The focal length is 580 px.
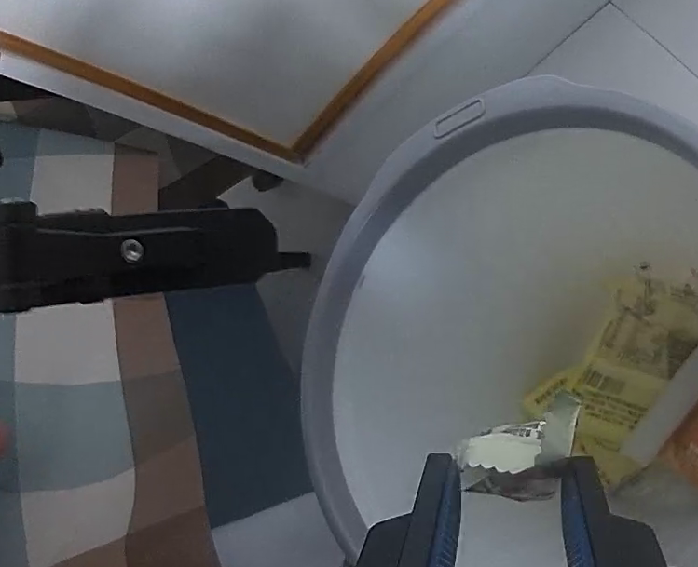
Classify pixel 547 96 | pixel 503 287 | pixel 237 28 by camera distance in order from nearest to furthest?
pixel 547 96 < pixel 503 287 < pixel 237 28

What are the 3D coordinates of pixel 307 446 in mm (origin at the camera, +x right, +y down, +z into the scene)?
(-19, 68, 239)

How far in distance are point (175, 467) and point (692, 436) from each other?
11.29 inches

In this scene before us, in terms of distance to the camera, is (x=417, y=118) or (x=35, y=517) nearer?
(x=35, y=517)

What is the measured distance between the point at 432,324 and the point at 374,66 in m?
0.243

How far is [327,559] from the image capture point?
0.952 ft

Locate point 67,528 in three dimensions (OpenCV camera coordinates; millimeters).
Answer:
(-136, 104, 224)

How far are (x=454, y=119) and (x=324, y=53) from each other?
236mm

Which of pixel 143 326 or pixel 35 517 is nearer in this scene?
pixel 35 517

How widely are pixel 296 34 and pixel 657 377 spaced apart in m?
0.338

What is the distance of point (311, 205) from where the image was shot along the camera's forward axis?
67.2 centimetres

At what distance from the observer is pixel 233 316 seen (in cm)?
44.9

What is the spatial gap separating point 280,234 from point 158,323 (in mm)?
361

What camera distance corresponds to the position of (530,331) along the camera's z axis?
1.034 ft

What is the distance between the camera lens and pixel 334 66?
1.385 feet

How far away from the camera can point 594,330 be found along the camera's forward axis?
0.320 meters

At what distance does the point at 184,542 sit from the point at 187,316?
22.2 cm

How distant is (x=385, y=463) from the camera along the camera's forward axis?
0.254m

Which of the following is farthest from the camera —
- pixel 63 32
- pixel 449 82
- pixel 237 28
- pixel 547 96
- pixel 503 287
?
pixel 449 82

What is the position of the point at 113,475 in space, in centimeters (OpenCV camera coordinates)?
(-12.2, 8.9, 25.8)

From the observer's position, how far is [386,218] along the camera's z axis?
24.0 cm

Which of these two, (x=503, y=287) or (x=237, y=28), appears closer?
(x=503, y=287)

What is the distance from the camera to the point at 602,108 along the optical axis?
0.168 meters
